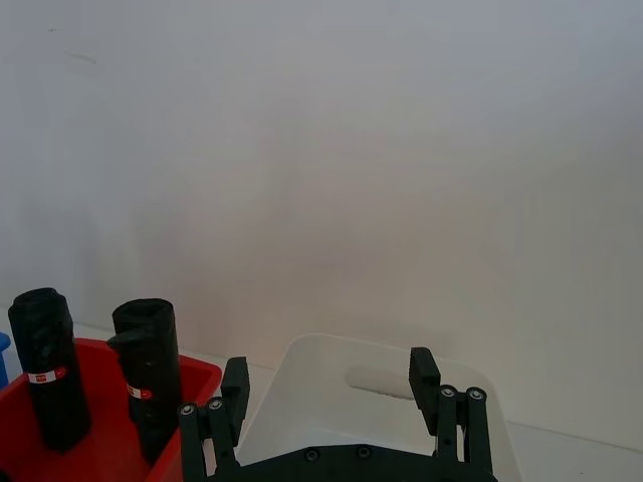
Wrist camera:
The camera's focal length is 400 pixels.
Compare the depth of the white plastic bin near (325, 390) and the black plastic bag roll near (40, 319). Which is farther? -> the white plastic bin
